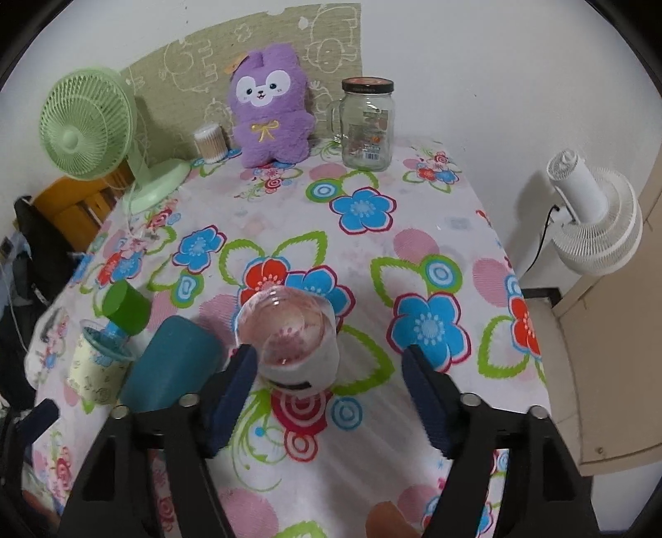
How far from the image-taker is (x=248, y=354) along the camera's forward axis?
0.337 feet

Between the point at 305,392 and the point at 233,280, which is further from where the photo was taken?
the point at 233,280

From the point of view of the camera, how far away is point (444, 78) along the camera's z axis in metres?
0.33

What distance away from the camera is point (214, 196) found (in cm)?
36.2

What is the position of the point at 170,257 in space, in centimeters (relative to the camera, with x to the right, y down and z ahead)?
(-21.4, -3.4, 29.5)

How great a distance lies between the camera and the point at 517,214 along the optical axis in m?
0.57

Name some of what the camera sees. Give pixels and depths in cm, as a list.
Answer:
- white-wrapped cup (298, 335): 14.6 cm

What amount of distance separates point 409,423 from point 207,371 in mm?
167

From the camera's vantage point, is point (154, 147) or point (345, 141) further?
point (154, 147)

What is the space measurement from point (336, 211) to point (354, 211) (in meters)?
0.02

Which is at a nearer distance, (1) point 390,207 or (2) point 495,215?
(1) point 390,207

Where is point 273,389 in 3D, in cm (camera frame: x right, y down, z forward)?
(-4.6, 8.9, 19.7)

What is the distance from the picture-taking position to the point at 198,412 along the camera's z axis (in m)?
0.07

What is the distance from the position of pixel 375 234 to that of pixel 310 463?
0.24 m

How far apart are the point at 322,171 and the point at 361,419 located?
341 mm

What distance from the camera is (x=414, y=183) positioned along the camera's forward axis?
1.122 ft

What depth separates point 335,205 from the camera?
1.052ft

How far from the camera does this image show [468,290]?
0.24 m
